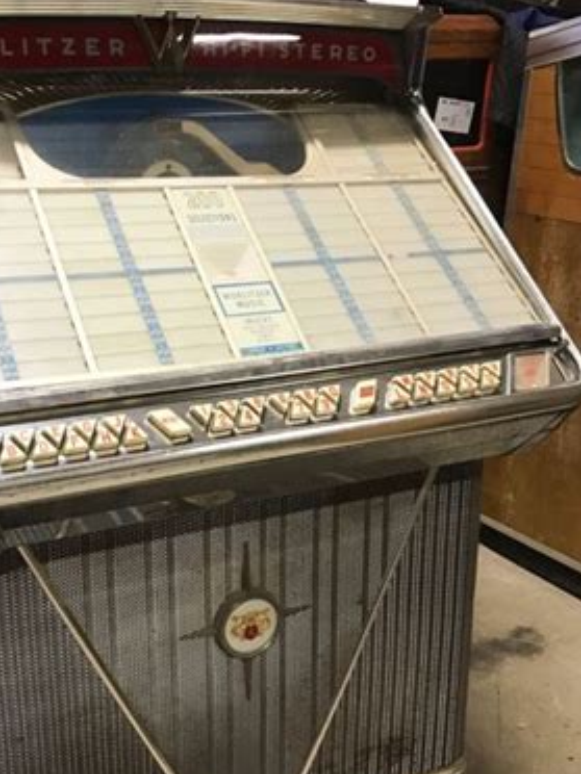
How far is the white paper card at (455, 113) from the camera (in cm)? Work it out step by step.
Edge pixels: (435, 112), (473, 119)
True size ≈ 10.2 cm
Apparent size = √((473 − 435)² + (119 − 112)²) = 39 px
Focal length ≈ 1020 px
Distance from the camera = focal length × true size ÷ apparent size = 1020 × 10.2 ÷ 39 = 266.8 cm
